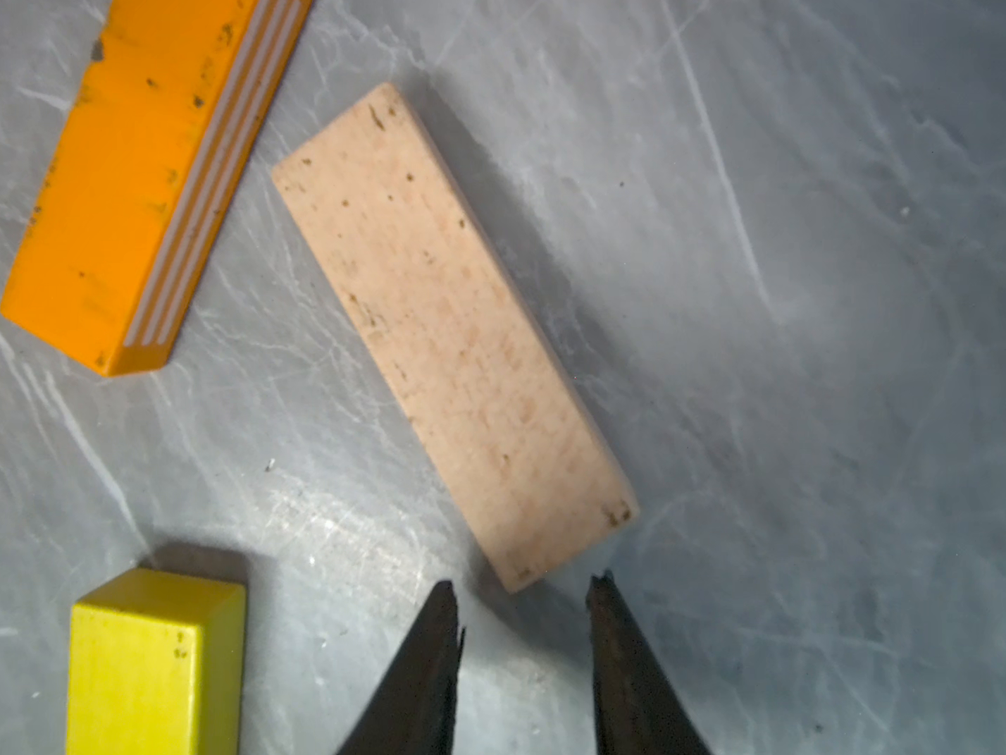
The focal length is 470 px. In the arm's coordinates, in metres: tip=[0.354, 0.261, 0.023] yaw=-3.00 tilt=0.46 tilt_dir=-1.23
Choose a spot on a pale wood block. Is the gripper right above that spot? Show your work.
Pale wood block: pixel (528, 468)
Where the gripper would land: (532, 584)
Error right in the image ≈ 0.000 m
Error up in the image ≈ 0.027 m
Image right, in the arm's axes = (cos(yaw), sin(yaw)) = (cos(-3.00), sin(-3.00)) = (-0.990, -0.141)
Image up, in the arm's axes = (-sin(yaw), cos(yaw)) = (0.141, -0.990)
Move = error right * image right + error up * image up = 0.000 * (-0.990, -0.141) + 0.027 * (0.141, -0.990) = (0.004, -0.027) m
Goal = tip + move = (0.354, 0.261) + (0.004, -0.027) = (0.358, 0.234) m
Length of the move = sqrt(0.004^2 + (-0.027)^2) = 0.027 m
Lined up (within 0.02 m)? 0.027 >= 0.02, so no
